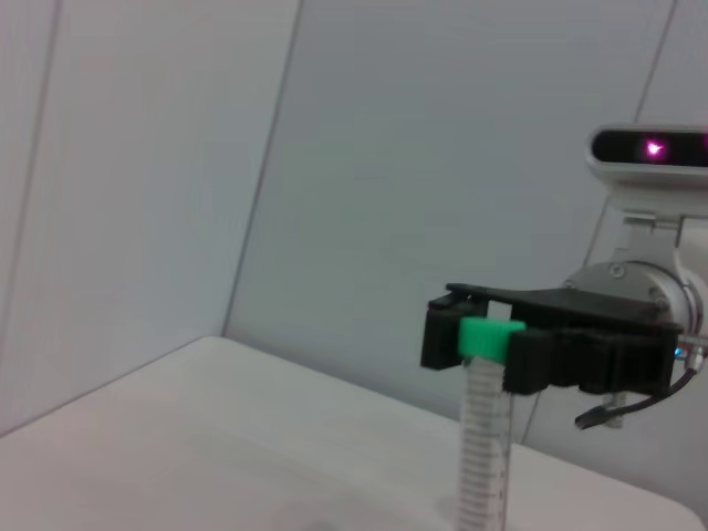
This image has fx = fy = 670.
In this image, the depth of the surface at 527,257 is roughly 76.1 cm.
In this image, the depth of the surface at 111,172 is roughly 52.5 cm.
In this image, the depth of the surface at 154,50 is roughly 52.7 cm.
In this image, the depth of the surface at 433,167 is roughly 77.1 cm.
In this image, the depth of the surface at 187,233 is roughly 68.2 cm.
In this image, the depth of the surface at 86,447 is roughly 52.0 cm.
